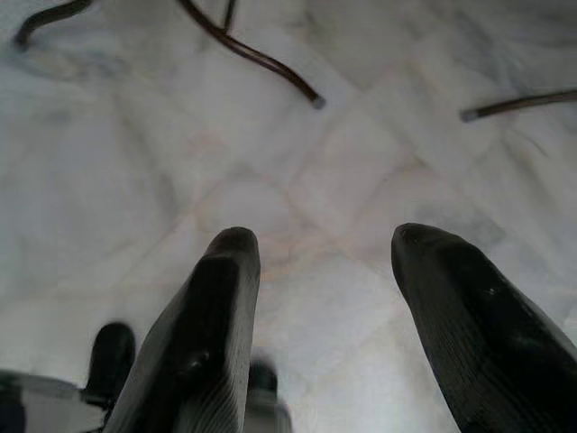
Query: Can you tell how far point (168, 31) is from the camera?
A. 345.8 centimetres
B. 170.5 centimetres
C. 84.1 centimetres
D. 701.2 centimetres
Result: C. 84.1 centimetres
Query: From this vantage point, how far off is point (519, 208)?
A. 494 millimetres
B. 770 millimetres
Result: B. 770 millimetres
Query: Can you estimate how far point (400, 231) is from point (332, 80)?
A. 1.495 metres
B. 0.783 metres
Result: B. 0.783 metres
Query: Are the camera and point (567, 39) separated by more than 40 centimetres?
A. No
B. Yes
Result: B. Yes
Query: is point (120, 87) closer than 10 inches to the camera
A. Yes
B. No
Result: B. No
